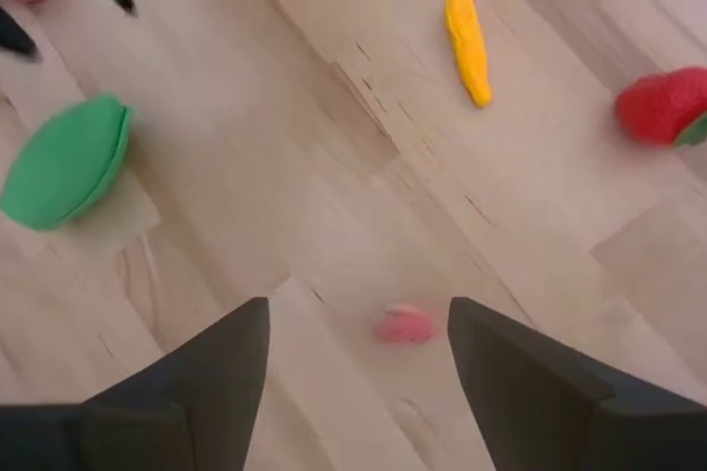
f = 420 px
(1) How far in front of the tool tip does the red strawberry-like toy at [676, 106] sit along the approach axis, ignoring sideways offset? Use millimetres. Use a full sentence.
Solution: The forward offset of the red strawberry-like toy at [676, 106] from the gripper's fingertips along the gripper's axis is 112 mm.
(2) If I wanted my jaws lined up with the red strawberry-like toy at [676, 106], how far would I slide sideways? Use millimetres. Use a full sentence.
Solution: With respect to the gripper tips, the lateral displacement of the red strawberry-like toy at [676, 106] is 155 mm to the right.
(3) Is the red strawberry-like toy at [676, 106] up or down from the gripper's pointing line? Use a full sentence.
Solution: In the gripper frame, the vertical direction toward the red strawberry-like toy at [676, 106] is up.
